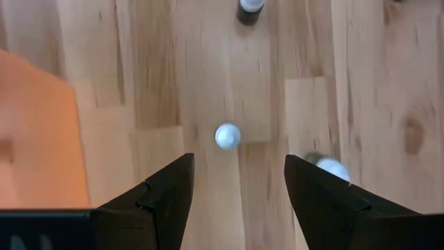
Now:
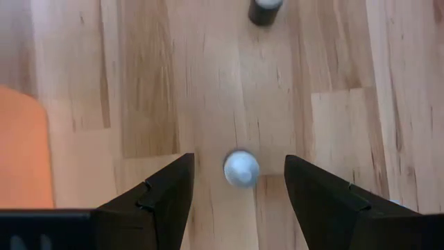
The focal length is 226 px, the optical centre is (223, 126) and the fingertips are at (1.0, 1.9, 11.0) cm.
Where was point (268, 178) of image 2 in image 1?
[249, 145]
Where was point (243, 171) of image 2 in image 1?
[230, 140]
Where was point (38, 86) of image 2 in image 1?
[66, 70]
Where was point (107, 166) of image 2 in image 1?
[124, 136]
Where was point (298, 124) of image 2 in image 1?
[273, 103]
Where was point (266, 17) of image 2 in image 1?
[251, 17]
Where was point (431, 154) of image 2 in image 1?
[374, 129]
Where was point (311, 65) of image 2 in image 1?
[285, 57]
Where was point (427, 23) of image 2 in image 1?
[377, 25]
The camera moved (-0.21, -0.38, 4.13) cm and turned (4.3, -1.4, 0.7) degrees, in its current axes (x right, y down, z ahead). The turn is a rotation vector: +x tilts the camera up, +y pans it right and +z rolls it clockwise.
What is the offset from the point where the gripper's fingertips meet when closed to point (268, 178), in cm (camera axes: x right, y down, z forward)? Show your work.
In image 1: (249, 145)
Lens distortion: small
With the camera's turn undone = (249, 145) rotated by (-4.3, 1.4, -0.7) degrees = (255, 162)
Disparity in y = 162 - 178 = -16 px
Pixels from centre = 162 - 126 = 36 px
Depth = (focal length * move down - pixels from centre * move ahead) / disparity = (226 * (-0.38) - 36 * 4.13) / (-16) = (-85.88 - 148.68) / (-16) = -234.56 / (-16) = 14.7 cm
Right of the camera = (x - centre x) * depth / focal length = (268 - 223) * 14.7 / 226 = 2.9 cm
Down from the camera = (y - centre y) * depth / focal length = (178 - 126) * 14.7 / 226 = 3.4 cm
Offset = (right, down, depth) - fingertips = (2.9, 3.4, 14.7) - (1.0, 1.9, 11.0) = (1.9, 1.5, 3.7) cm
Between the fingers? no
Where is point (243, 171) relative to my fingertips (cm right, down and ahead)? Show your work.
In image 1: (230, 140)
Lens distortion: small, but the shift is too small to rely on once the turn is undone
Depth by eye: about 10.1 cm
Right of the camera = (x - centre x) * depth / focal length = (243 - 223) * 10.1 / 226 = 0.9 cm
Down from the camera = (y - centre y) * depth / focal length = (171 - 126) * 10.1 / 226 = 2.0 cm
Offset = (right, down, depth) - fingertips = (0.9, 2.0, 10.1) - (1.0, 1.9, 11.0) = (-0.1, 0.1, -0.9) cm
Between the fingers? yes
